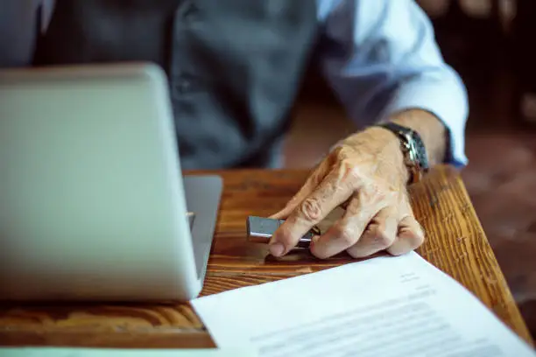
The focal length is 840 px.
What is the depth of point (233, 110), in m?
0.940
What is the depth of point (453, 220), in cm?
66.3
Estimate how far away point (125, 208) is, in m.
0.517
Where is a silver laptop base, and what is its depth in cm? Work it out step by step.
Position in the image: (202, 214)
Opposite edges: (201, 281), (203, 175)
Span in pixels = sqrt((203 - 201)**2 + (281 - 175)**2) = 106 px
Real span ~ 8.9 cm
Distance = focal length * real span / span in pixels = 840 * 8.9 / 106 = 70.5 cm
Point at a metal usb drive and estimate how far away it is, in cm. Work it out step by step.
Position in the image: (268, 229)
Opposite edges: (246, 227), (319, 234)
Span in pixels = sqrt((319 - 246)**2 + (234 - 227)**2) = 73 px
Real span ~ 5.4 cm
Distance = focal length * real span / span in pixels = 840 * 5.4 / 73 = 62.1 cm
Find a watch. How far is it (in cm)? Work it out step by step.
Position in the image: (411, 150)
Opposite edges: (396, 123), (422, 176)
Span in pixels = sqrt((422 - 396)**2 + (176 - 123)**2) = 59 px
Real span ~ 5.1 cm
Distance = focal length * real span / span in pixels = 840 * 5.1 / 59 = 72.6 cm
